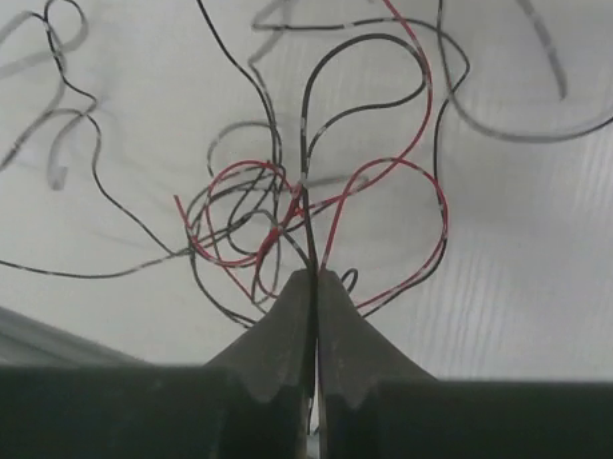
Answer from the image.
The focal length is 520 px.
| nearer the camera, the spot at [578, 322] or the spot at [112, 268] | The spot at [578, 322] |
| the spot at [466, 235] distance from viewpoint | 229 mm |
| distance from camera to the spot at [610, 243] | 209 mm |
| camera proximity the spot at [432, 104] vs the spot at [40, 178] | The spot at [432, 104] |
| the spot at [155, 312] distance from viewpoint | 306 mm |
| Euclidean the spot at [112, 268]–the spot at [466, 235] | 203 mm |
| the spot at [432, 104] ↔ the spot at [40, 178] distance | 235 mm |
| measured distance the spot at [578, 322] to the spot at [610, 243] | 37 mm |
